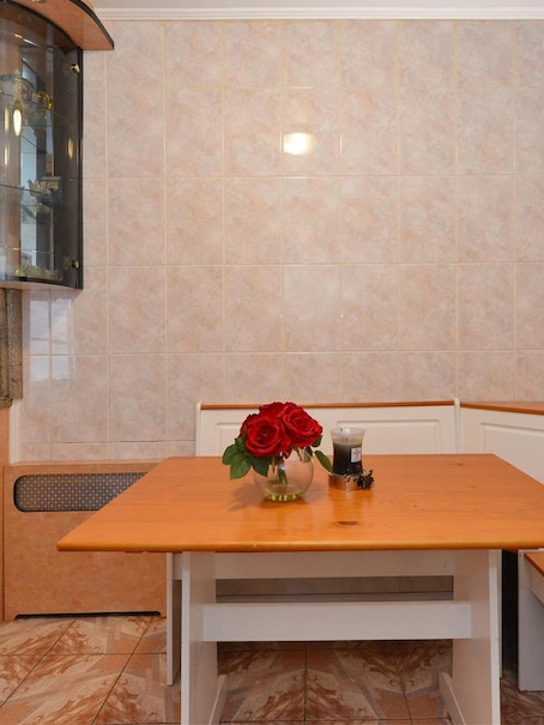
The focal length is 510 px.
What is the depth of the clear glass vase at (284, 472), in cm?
128.2
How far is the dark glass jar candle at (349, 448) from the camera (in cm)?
141.1
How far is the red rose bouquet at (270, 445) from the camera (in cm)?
124.5
